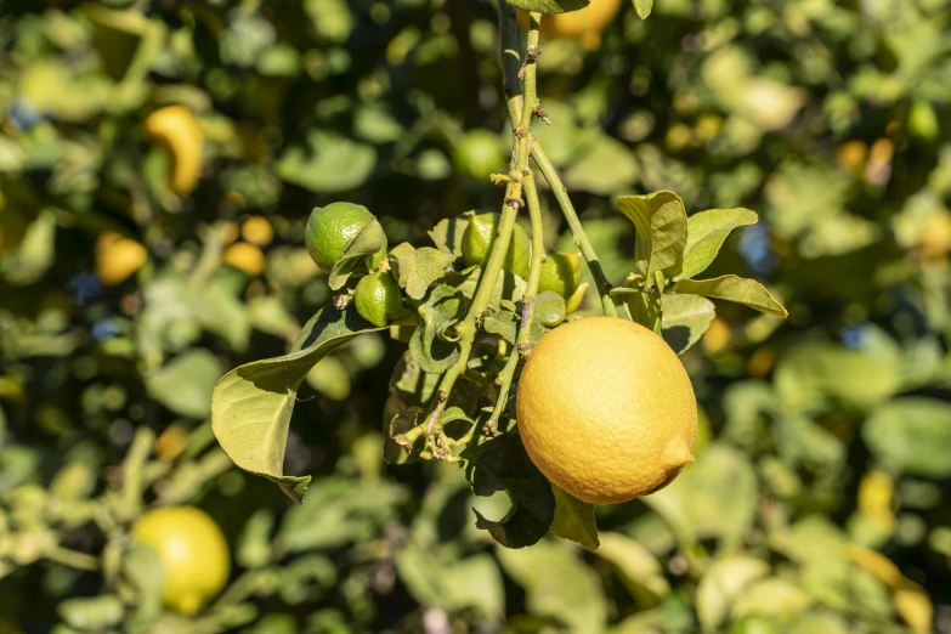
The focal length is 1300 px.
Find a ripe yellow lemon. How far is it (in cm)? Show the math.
Pixel: (606, 409)
Edge pixels: (555, 329), (657, 487)
Span in pixels = sqrt((657 - 555)^2 + (487 - 329)^2) = 188 px
Physical span: about 6.9 cm
Depth = focal length * physical span / span in pixels = 1300 * 6.9 / 188 = 47.7 cm
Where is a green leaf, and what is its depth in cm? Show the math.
Pixel: (275, 397)
Edge pixels: (233, 460), (350, 305)
Span in pixels = sqrt((350 - 233)^2 + (460 - 305)^2) = 194 px
Physical span: about 7.5 cm
Depth = focal length * physical span / span in pixels = 1300 * 7.5 / 194 = 50.3 cm
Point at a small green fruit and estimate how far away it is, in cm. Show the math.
Pixel: (337, 233)
Edge pixels: (304, 238), (384, 239)
Span in pixels = sqrt((384 - 304)^2 + (239 - 238)^2) = 80 px
Physical span: about 3.2 cm
Depth = focal length * physical span / span in pixels = 1300 * 3.2 / 80 = 52.0 cm
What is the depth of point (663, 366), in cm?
47.7
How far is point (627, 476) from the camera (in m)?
0.475
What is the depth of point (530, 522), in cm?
49.2
